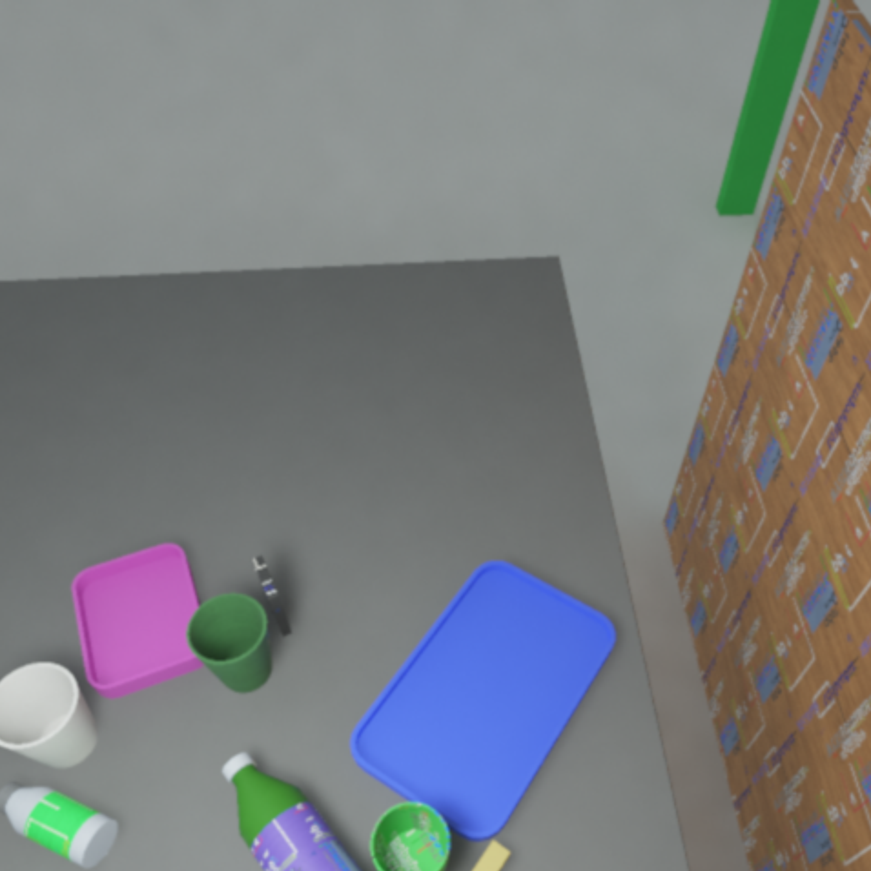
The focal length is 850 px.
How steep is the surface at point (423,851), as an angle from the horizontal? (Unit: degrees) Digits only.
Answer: 0
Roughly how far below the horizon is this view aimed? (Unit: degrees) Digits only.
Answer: 49
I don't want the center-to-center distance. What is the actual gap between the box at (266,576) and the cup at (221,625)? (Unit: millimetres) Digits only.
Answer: 14
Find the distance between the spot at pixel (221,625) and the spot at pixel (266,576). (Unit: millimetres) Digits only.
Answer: 74
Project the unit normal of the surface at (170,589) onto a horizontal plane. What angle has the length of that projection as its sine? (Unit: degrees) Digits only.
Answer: 0
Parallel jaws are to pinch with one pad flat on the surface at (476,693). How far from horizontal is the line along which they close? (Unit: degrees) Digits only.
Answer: 90
